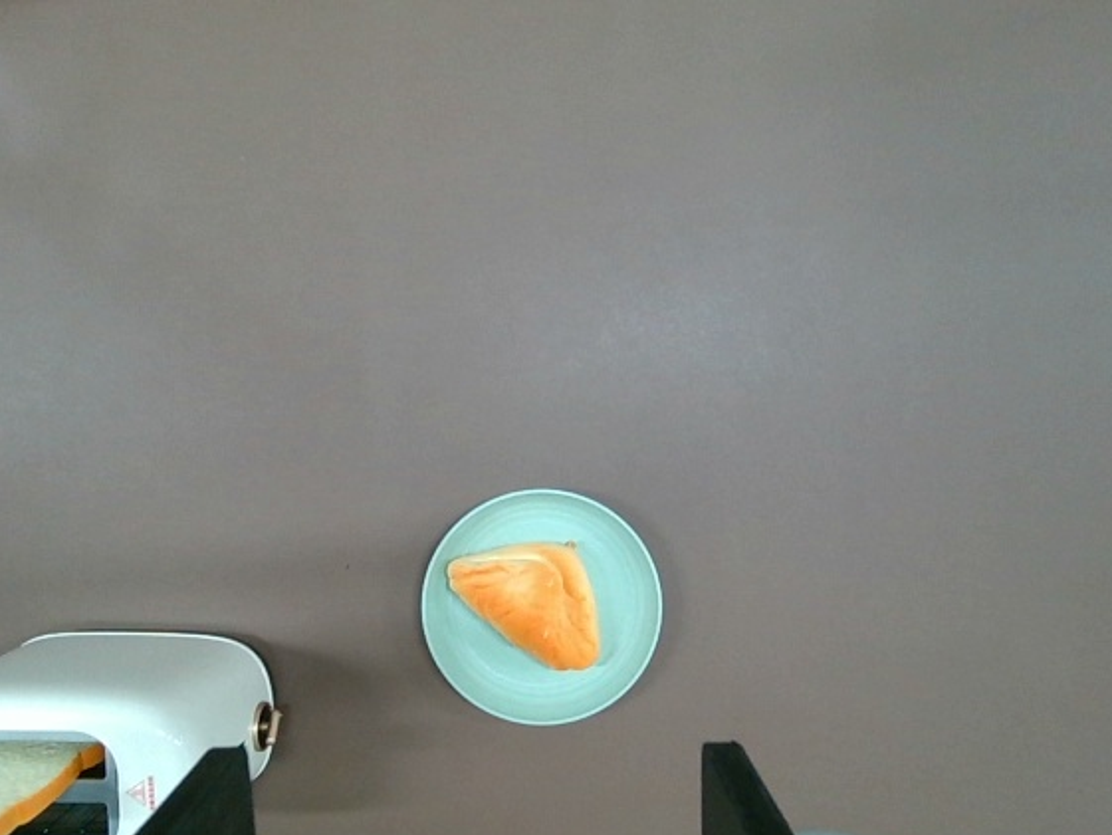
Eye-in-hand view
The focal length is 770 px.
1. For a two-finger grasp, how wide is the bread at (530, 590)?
9.5 cm
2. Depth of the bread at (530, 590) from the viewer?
62.0 cm
